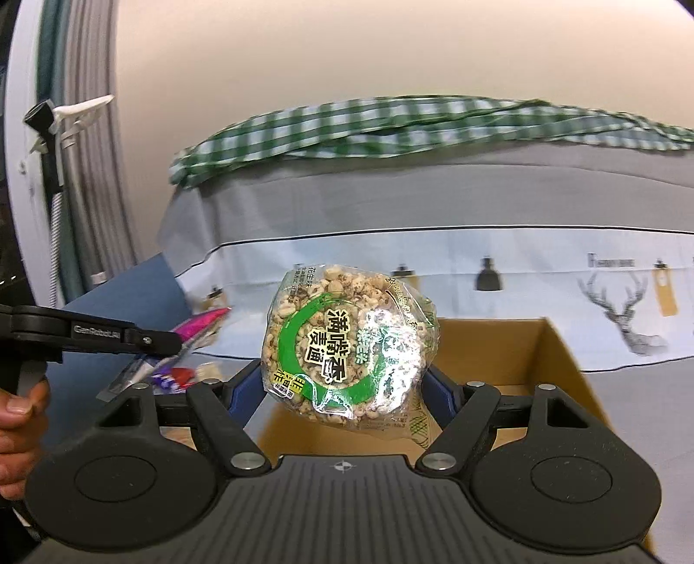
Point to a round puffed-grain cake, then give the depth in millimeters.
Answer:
(347,346), 130 millimeters

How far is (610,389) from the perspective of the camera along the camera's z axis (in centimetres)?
36.1

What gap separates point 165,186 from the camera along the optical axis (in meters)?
0.898

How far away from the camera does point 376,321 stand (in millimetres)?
134

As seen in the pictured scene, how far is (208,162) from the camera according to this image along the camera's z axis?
63.3 centimetres

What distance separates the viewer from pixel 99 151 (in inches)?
30.30

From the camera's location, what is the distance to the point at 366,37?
2.071 ft

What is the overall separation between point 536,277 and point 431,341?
21.71 inches

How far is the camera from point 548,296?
550mm

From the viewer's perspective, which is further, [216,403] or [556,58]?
[556,58]

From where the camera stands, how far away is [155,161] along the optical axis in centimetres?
87.1

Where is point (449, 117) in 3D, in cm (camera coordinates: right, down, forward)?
(21.4, -35.4, 56.9)

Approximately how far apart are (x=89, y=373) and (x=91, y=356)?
0.087ft

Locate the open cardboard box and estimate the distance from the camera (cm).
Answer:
[555,356], 30.9 cm

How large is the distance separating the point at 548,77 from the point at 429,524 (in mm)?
927

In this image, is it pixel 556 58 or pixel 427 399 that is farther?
pixel 556 58

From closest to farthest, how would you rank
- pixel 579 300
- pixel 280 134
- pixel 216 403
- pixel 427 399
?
1. pixel 216 403
2. pixel 427 399
3. pixel 579 300
4. pixel 280 134

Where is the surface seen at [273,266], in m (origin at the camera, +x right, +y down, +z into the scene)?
(-0.148, -0.053, 0.672)

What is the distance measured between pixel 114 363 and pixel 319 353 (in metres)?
0.469
